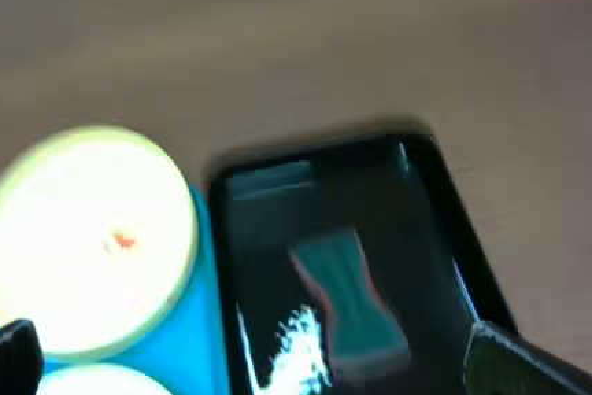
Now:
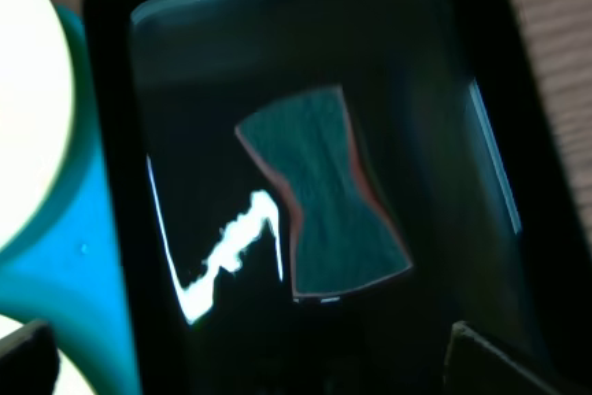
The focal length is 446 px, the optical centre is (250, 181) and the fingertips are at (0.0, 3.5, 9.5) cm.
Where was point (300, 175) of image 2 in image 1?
[333, 284]
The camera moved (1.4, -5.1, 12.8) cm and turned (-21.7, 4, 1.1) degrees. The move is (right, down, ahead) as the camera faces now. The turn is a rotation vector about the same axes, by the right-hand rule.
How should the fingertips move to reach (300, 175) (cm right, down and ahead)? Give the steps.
In image 1: (333, 284)
Lens distortion: small
Without the rotation = (333, 284) rotated by (21.7, -4, -1.1) degrees = (300, 111)
Shift in y = 111 − 175 = -64 px
Pixels from centre = 111 − 181 = -70 px
Depth = (focal length × move down − pixels from centre × move ahead) / shift = (446 × (-5.1) − (-70) × 12.8) / (-64) = (-2274.6 − (-896)) / (-64) = -1378.6 / (-64) = 21.5 cm
Right of the camera = (x − centre x) × depth / focal length = (300 − 250) × 21.5 / 446 = 2.4 cm
Down from the camera = (y − centre y) × depth / focal length = (175 − 181) × 21.5 / 446 = -0.3 cm
Offset = (right, down, depth) − fingertips = (2.4, -0.3, 21.5) − (0.0, 3.5, 9.5) = (2.4, -3.8, 12.0) cm
Would closing now pinch that exact spot? no
